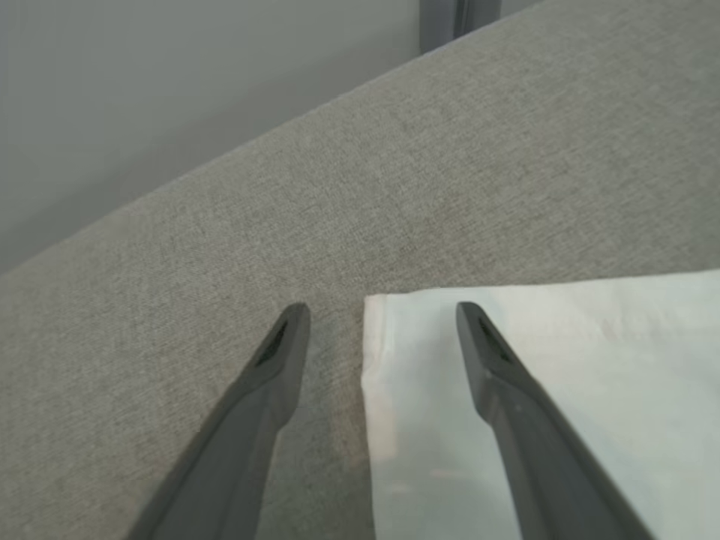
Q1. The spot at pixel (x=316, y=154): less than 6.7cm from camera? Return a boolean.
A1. False

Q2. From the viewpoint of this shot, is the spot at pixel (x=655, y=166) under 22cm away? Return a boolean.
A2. True

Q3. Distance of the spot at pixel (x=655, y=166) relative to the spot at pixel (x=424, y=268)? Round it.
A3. 10cm.

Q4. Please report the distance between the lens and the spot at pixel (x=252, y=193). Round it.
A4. 16cm.

